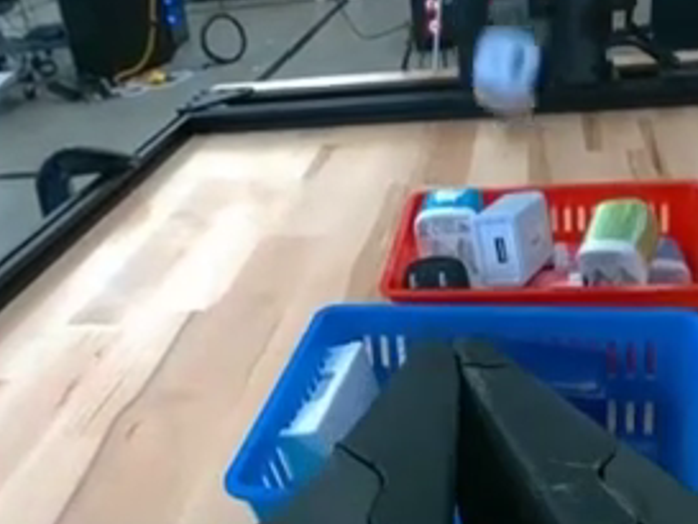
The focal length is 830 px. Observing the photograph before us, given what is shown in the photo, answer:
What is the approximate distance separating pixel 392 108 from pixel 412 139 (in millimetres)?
62

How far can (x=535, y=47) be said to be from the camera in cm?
36.6

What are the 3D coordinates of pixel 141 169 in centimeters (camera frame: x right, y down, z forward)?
(-17.2, -7.7, 69.2)

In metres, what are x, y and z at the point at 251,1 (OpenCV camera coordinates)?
(-0.580, -1.563, 4.913)

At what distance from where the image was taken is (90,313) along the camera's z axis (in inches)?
19.67

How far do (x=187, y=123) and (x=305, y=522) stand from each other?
29.30 inches

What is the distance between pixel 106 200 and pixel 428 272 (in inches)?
14.14

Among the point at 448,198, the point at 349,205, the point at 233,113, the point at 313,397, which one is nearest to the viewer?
the point at 313,397

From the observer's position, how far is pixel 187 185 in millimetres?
669

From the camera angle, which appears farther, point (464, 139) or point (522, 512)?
point (464, 139)

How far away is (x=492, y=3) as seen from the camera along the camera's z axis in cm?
36.7

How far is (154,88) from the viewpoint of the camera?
12.674ft

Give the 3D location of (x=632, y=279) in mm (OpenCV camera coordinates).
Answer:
(128, 8, 370)

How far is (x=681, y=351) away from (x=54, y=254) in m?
0.424

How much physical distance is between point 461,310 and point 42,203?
1.499 feet

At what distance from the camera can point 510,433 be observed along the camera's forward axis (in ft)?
0.255

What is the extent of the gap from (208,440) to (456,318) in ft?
0.425

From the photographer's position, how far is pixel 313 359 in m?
0.329

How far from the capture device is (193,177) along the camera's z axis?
0.680 m

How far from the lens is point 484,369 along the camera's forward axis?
3.73 inches

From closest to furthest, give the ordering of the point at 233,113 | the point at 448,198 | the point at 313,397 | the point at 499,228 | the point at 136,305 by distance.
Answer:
the point at 313,397 → the point at 499,228 → the point at 448,198 → the point at 136,305 → the point at 233,113

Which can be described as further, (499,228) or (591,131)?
(591,131)

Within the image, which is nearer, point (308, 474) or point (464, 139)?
point (308, 474)
